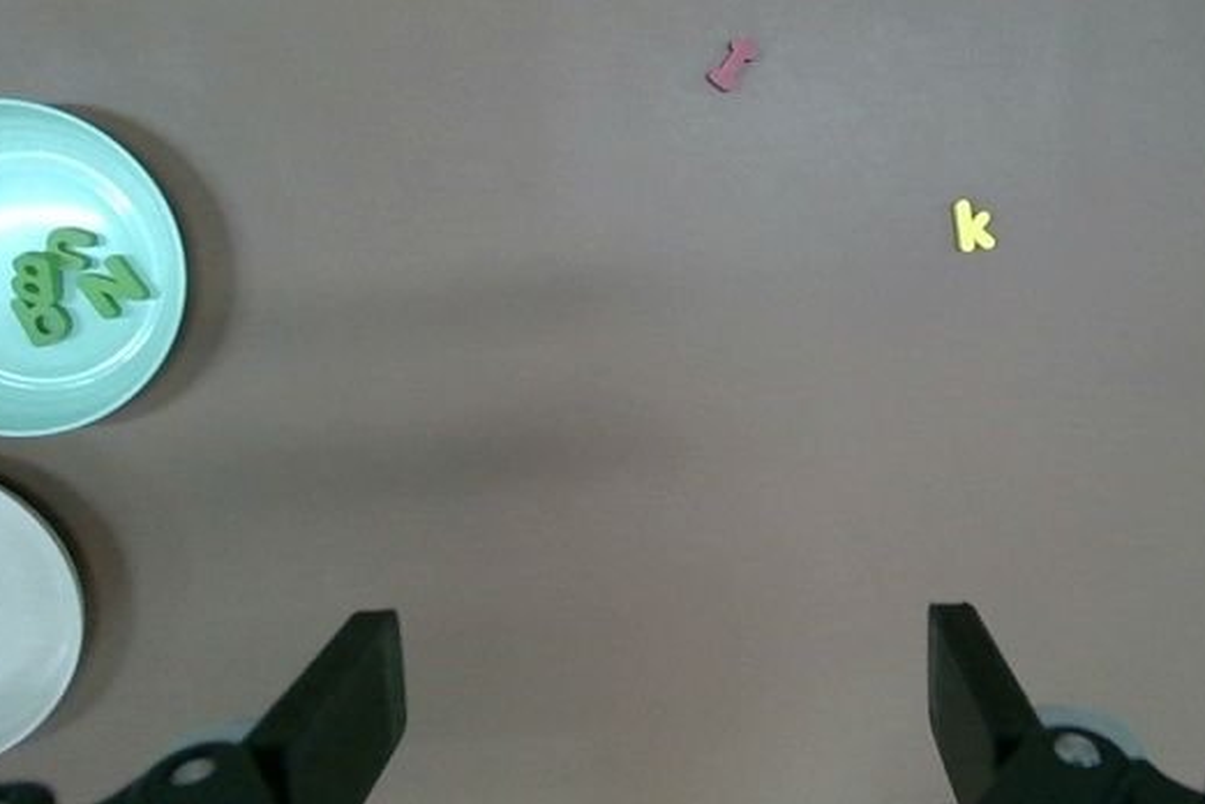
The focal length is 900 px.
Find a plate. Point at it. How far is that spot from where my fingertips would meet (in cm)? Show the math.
Where the fingertips would meet: pixel (668, 618), depth ≈ 16.4 cm
Plate: pixel (84, 248), depth ≈ 54.0 cm
Forward = object depth - fingertip depth = 54.0 - 16.4 = 37.6 cm
Right of the fingertips ≈ -38.2 cm
Down from the fingertips ≈ -8.7 cm
Straight-line distance = sqrt(forward^2 + right^2 + down^2) = sqrt(37.6^2 + (-38.2)^2 + (-8.7)^2) = 54.3 cm
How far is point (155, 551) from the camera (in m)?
0.570
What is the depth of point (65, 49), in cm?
53.3
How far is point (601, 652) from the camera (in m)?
0.597
